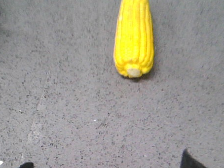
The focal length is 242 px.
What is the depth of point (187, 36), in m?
0.376
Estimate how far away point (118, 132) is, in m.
0.286
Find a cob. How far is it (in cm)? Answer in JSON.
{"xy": [134, 36], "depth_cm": 31.0}
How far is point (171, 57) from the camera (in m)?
0.352
